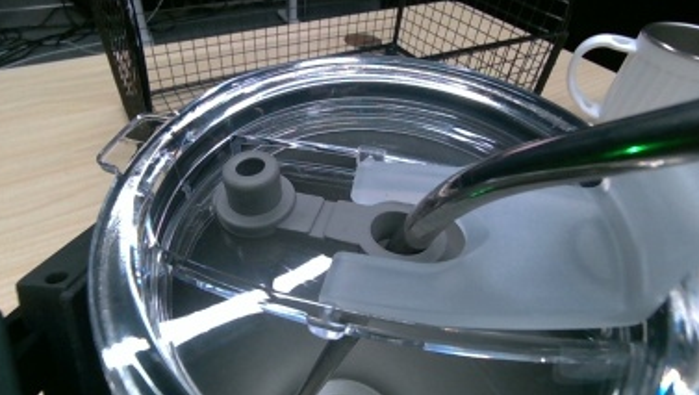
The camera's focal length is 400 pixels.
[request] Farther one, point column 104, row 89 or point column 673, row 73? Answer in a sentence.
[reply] Seen from the camera, of point column 104, row 89 and point column 673, row 73 the further one is point column 104, row 89.
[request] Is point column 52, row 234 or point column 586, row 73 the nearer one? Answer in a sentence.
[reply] Weighing point column 52, row 234 against point column 586, row 73 for camera distance, the nearer is point column 52, row 234.
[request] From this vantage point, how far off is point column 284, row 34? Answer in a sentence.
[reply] The camera sees point column 284, row 34 at a depth of 515 mm.
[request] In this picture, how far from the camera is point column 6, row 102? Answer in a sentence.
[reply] From the lens, point column 6, row 102 is about 348 mm away.
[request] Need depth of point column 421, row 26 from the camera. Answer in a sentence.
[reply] From where the picture was taken, point column 421, row 26 is about 576 mm away.
